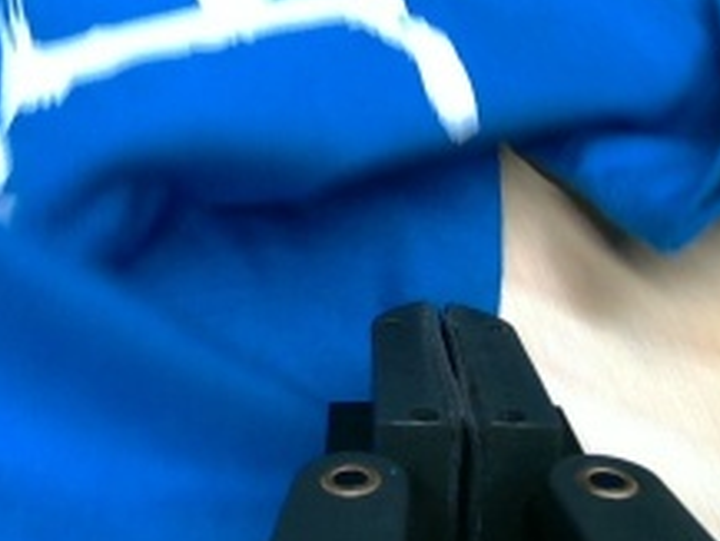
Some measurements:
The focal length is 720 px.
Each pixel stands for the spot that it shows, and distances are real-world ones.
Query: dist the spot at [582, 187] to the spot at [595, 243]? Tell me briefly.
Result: Close to 1 cm.
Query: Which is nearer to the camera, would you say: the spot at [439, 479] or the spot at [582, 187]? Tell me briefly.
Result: The spot at [439, 479] is closer to the camera.
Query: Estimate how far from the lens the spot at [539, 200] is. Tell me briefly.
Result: Somewhere near 13 cm.
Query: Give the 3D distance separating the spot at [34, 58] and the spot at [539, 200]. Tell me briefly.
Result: It's about 9 cm.
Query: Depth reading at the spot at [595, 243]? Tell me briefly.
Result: 13 cm, roughly.
